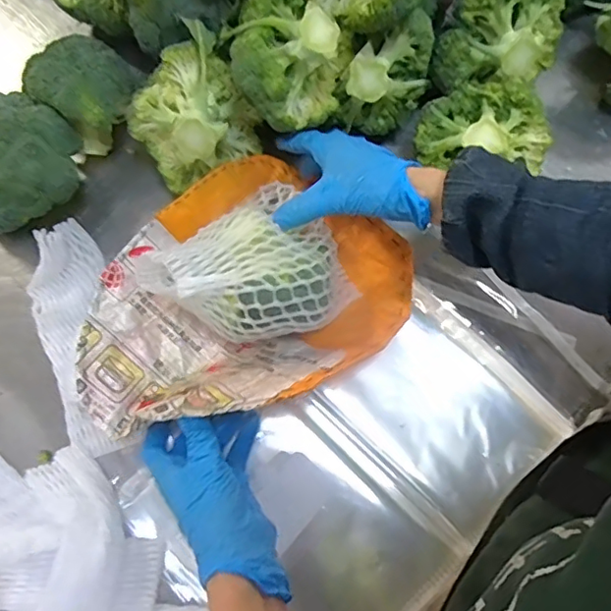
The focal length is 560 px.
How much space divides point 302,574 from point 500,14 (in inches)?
21.86

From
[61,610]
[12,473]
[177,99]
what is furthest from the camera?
[177,99]

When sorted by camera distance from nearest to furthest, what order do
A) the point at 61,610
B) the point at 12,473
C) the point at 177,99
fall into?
the point at 61,610 → the point at 12,473 → the point at 177,99

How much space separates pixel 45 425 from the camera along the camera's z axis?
1.874 ft

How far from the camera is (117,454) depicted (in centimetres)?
52.5

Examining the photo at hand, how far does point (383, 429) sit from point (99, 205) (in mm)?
373

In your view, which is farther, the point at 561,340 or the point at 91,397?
the point at 561,340

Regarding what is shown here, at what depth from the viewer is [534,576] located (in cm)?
25.9

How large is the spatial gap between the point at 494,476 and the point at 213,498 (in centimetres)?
26.4

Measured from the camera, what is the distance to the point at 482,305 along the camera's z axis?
0.566m

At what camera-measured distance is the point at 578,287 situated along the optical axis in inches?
15.22

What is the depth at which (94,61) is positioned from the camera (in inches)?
20.66

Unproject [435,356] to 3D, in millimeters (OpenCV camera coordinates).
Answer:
(127, 49, 547)

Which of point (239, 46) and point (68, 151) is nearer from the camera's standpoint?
point (239, 46)

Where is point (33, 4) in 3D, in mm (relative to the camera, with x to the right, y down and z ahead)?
(-316, -351, 654)

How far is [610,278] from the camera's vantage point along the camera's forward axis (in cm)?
36.4

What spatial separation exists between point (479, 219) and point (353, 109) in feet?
0.752

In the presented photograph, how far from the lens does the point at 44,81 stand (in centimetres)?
51.6

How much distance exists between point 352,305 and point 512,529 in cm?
23.4

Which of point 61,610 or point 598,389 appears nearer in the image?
point 61,610

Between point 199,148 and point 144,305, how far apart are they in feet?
0.505

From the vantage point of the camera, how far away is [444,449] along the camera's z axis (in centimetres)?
52.1

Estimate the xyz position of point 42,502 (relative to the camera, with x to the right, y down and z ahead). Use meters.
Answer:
(-0.218, 0.164, 0.467)
